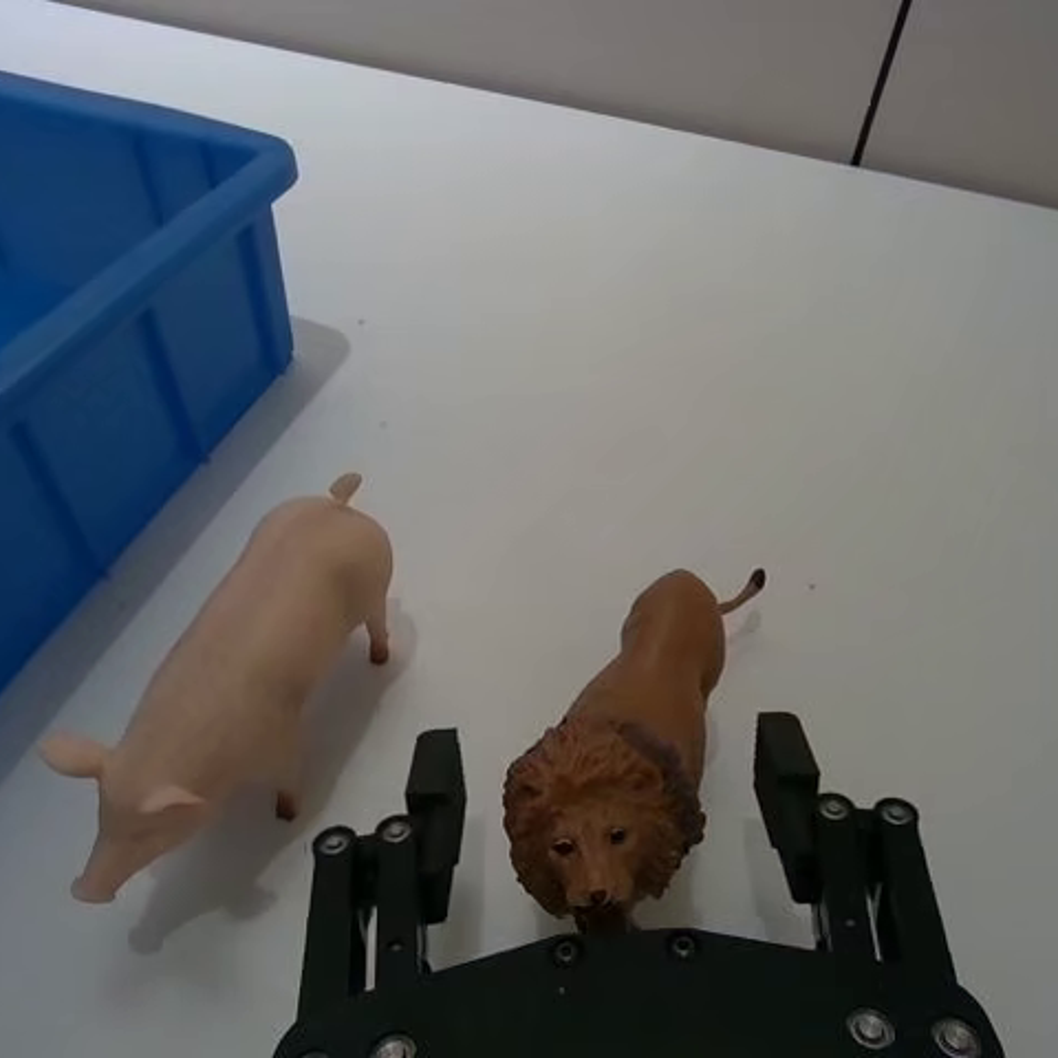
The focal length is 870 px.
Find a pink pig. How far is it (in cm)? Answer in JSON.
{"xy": [214, 726], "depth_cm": 15.9}
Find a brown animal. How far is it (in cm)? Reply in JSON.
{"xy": [605, 816], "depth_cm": 14.3}
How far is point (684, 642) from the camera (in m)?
0.175
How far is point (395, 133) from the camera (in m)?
0.420
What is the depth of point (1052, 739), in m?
0.223
